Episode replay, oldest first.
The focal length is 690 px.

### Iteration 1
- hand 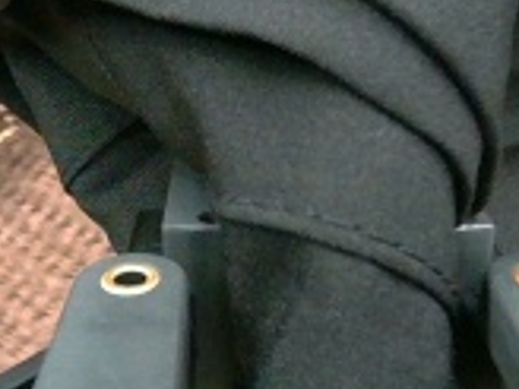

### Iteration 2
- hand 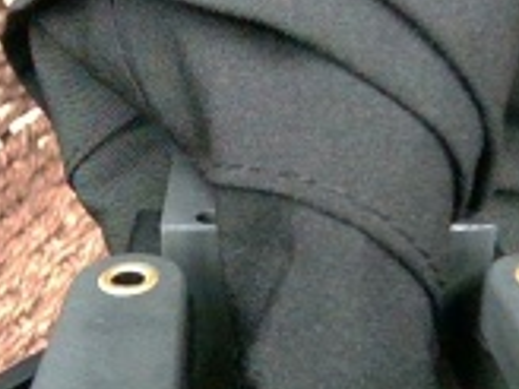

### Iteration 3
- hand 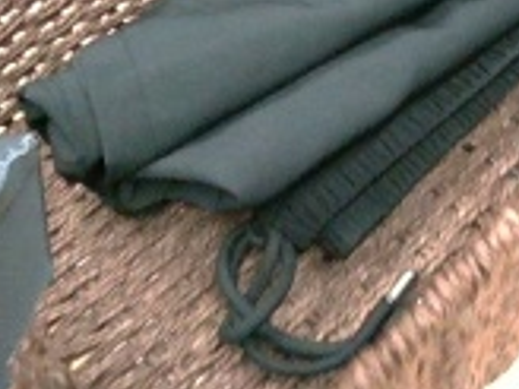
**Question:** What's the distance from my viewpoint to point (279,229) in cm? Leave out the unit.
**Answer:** 27

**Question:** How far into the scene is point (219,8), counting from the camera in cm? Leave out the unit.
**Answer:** 26

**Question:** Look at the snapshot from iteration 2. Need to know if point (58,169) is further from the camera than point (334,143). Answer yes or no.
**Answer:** Yes.

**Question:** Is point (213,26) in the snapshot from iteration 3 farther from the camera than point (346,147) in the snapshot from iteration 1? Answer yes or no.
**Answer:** Yes.

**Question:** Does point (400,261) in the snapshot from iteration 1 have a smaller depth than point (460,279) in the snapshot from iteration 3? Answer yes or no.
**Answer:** Yes.

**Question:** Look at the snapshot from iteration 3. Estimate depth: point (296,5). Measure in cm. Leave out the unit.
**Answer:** 26

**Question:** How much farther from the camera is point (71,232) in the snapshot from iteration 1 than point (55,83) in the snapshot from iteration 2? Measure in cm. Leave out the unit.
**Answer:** 27

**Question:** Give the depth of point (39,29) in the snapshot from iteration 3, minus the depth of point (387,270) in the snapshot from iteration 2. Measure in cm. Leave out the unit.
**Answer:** 25

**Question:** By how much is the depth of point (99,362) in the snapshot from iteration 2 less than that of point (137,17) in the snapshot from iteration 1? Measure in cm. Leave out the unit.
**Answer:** 2

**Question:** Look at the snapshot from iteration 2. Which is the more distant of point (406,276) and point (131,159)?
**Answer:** point (131,159)

